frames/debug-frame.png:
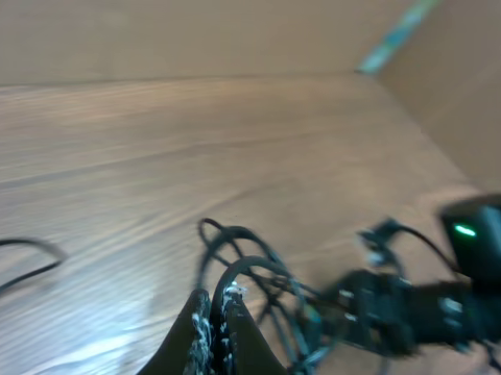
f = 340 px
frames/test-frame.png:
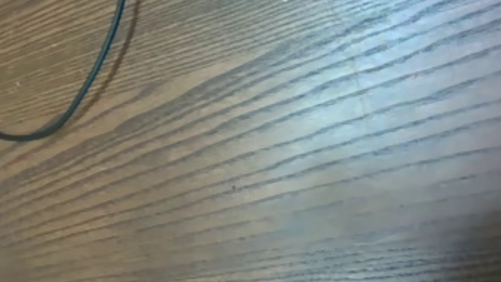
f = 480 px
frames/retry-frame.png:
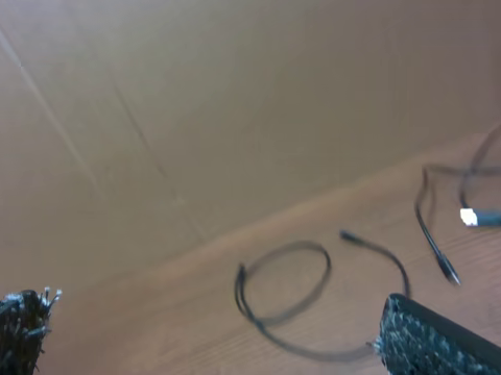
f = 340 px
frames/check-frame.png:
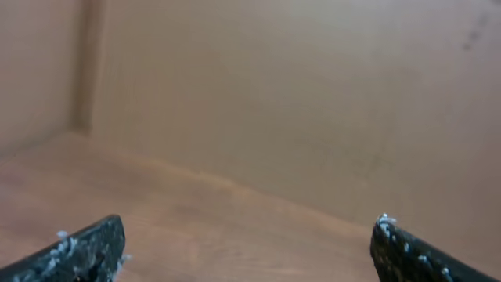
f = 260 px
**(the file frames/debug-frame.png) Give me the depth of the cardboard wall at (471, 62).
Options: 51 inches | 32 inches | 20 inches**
32 inches

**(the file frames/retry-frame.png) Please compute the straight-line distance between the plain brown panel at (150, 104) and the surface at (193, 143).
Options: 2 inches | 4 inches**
4 inches

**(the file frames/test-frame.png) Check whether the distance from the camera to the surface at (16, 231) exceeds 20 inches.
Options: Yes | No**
No

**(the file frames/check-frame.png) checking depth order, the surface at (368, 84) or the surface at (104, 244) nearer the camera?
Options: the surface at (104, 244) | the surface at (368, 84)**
the surface at (104, 244)

